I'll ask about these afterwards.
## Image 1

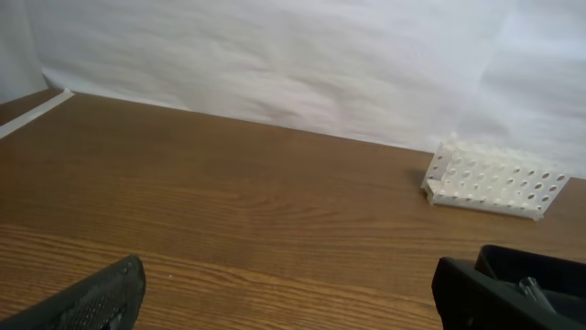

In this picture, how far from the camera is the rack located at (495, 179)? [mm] 442
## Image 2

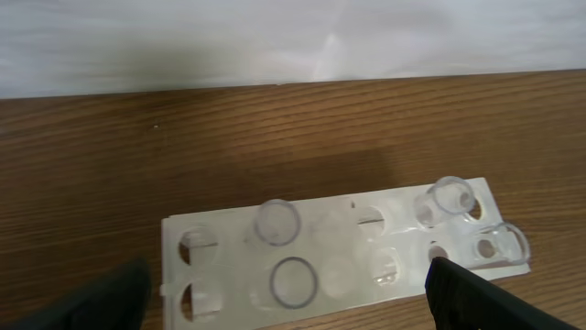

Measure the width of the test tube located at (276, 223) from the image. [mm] 22
